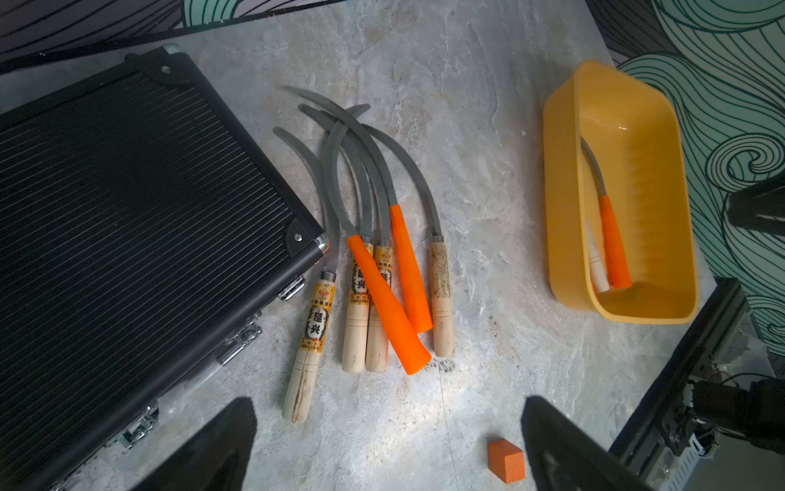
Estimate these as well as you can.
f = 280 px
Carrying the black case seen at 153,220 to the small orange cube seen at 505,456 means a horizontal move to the right in the frame.
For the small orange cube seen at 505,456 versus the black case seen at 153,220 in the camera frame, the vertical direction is down.
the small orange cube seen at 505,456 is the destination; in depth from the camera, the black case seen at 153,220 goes farther
